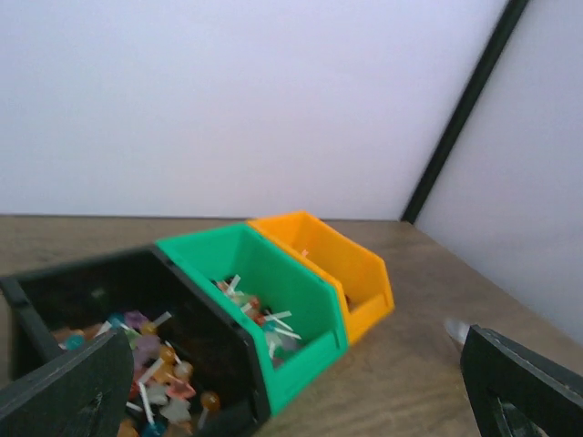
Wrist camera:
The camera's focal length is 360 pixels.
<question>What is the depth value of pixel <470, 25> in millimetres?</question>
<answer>It's roughly 695 millimetres from the lens.</answer>
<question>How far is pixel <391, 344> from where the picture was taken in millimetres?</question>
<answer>I'd estimate 440 millimetres.</answer>
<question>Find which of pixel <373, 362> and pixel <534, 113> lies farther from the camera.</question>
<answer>Pixel <534, 113> is the more distant one.</answer>
